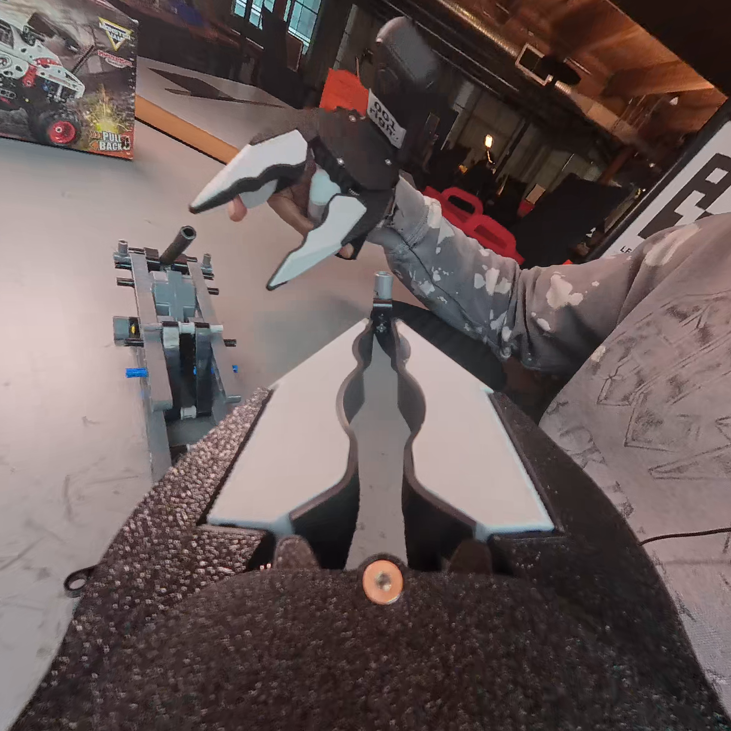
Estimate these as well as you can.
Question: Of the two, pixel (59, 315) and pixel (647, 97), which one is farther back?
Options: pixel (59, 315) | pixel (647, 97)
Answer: pixel (647, 97)

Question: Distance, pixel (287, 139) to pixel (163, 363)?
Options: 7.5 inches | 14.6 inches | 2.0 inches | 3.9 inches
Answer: 7.5 inches

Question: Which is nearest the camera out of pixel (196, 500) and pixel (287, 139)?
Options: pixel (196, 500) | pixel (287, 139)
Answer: pixel (196, 500)

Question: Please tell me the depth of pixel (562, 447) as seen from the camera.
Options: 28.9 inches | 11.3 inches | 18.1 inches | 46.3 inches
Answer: 11.3 inches

